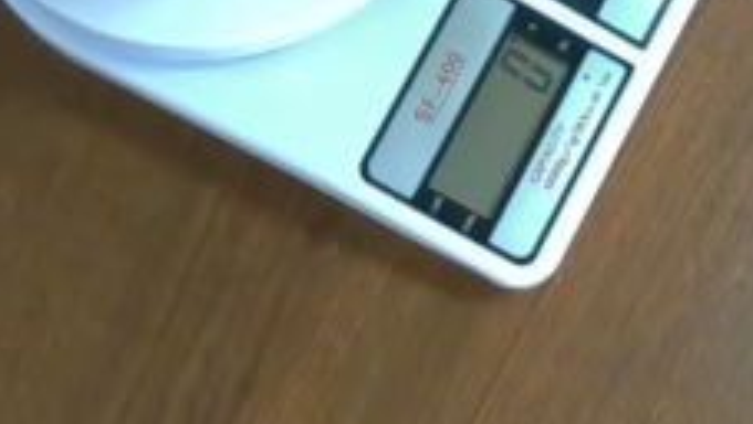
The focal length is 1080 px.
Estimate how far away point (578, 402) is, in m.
0.318
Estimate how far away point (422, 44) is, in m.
0.305
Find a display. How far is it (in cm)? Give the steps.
Position in the image: (505, 117)
Opposite edges: (459, 202), (540, 50)
Size in the image = √((540 − 459)² + (202 − 50)²) = 172 px
Physical size ≈ 5.0 cm
Depth = focal length × physical size / size in the image = 1080 × 5.0 / 172 = 31.4 cm
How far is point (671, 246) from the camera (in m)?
0.323
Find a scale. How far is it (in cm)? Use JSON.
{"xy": [422, 48], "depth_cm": 30.5}
